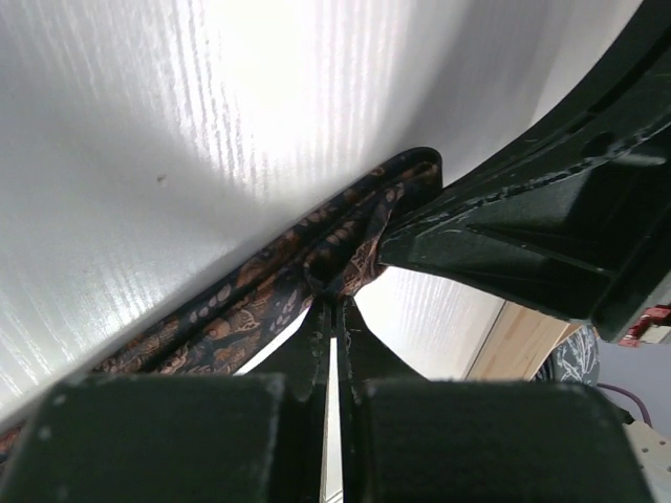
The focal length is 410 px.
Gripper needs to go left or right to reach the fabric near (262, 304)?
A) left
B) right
A)
